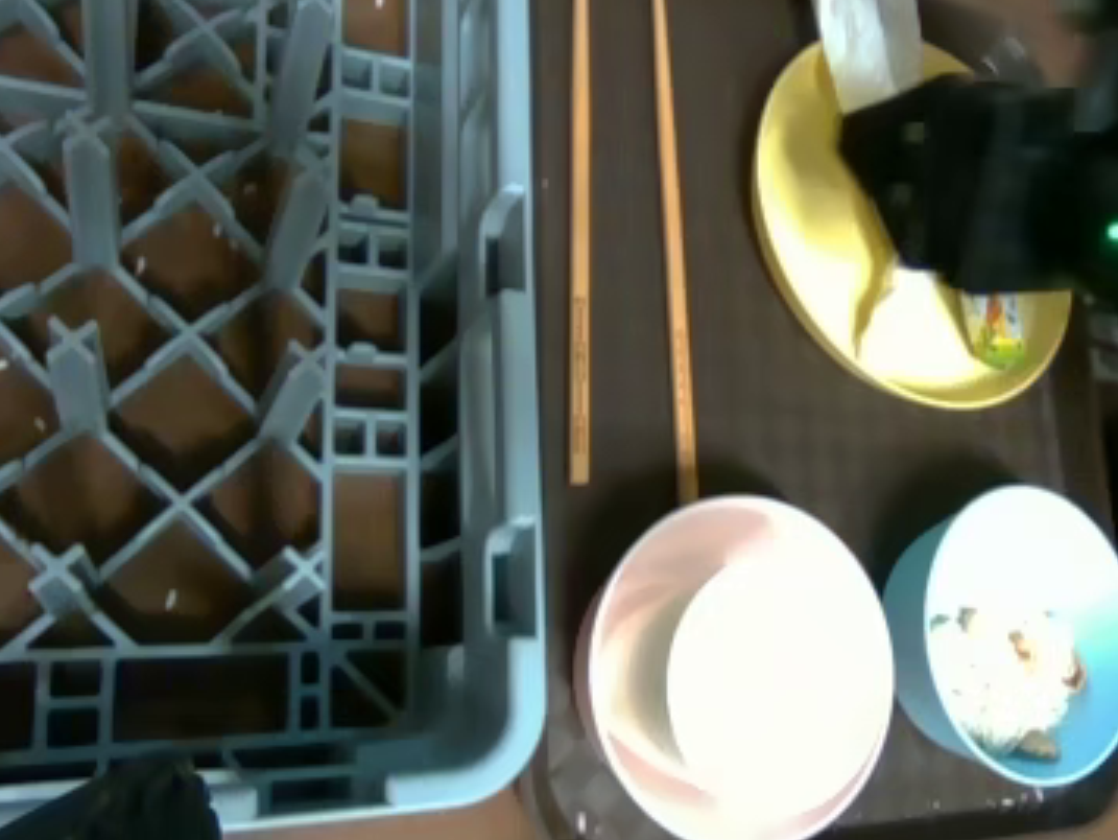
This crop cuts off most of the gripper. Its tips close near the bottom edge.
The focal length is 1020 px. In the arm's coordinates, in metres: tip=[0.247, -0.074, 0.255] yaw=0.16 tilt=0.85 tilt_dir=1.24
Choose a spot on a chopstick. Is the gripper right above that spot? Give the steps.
Chopstick: pixel (662, 54)
Spot straight below the gripper: (314, 758)
Offset right in the picture ≈ 0.123 m
Offset up in the picture ≈ 0.290 m
Picture right, in the arm's axes = (cos(yaw), sin(yaw)) = (cos(0.16), sin(0.16)) = (0.987, 0.159)
Picture up, in the arm's axes = (-sin(yaw), cos(yaw)) = (-0.159, 0.987)
Move = offset right × picture right + offset up × picture up = 0.123 × (0.987, 0.159) + 0.290 × (-0.159, 0.987) = (0.075, 0.306) m
Goal = tip + move = (0.247, -0.074) + (0.075, 0.306) = (0.322, 0.232) m
Length of the move = √(0.075² + 0.306²) = 0.315 m
Lined up (within 0.02 m)? 0.315 ≥ 0.02, so no
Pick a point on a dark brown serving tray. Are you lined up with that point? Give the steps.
Dark brown serving tray: pixel (878, 462)
Spot straight below the gripper: (314, 758)
Offset right in the picture ≈ 0.237 m
Offset up in the picture ≈ 0.124 m
Picture right, in the arm's axes = (cos(yaw), sin(yaw)) = (cos(0.16), sin(0.16)) = (0.987, 0.159)
Picture up, in the arm's axes = (-sin(yaw), cos(yaw)) = (-0.159, 0.987)
Move = offset right × picture right + offset up × picture up = 0.237 × (0.987, 0.159) + 0.124 × (-0.159, 0.987) = (0.214, 0.160) m
Goal = tip + move = (0.247, -0.074) + (0.214, 0.160) = (0.461, 0.086) m
Length of the move = √(0.214² + 0.160²) = 0.267 m
Lined up (within 0.02 m)? 0.267 ≥ 0.02, so no
